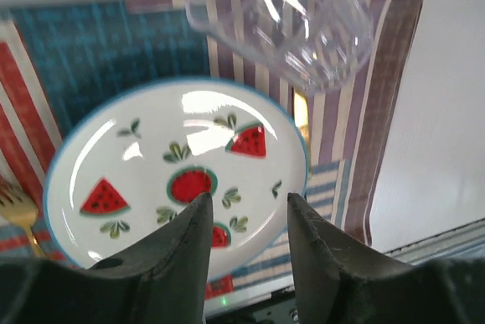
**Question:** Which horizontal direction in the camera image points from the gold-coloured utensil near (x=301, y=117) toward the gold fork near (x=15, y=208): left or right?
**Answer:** left

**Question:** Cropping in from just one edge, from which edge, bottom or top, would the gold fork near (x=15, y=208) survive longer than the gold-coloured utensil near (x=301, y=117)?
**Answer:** top

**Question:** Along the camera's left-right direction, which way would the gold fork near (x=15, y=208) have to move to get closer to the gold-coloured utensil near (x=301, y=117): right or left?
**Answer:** right

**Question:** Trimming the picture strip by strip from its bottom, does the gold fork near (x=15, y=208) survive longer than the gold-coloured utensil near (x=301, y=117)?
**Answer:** no

